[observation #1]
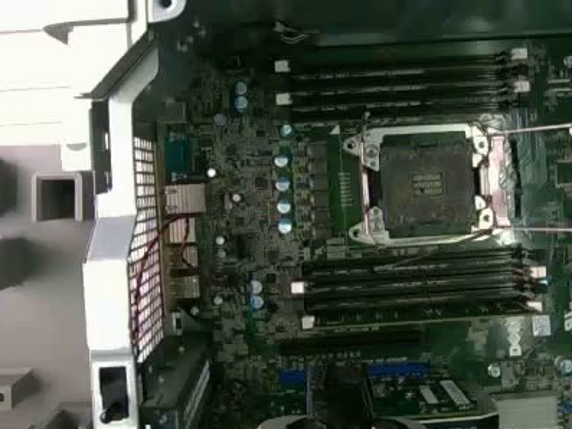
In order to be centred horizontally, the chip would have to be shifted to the left.
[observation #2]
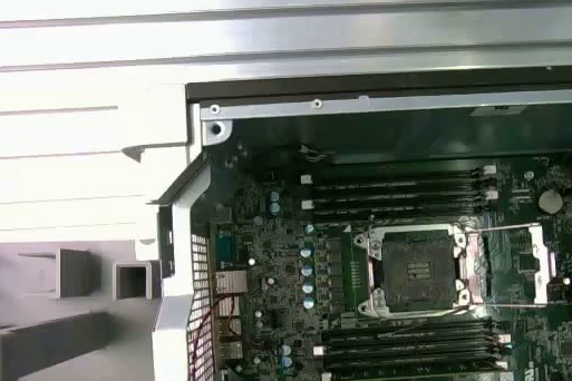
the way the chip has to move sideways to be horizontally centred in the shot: left.
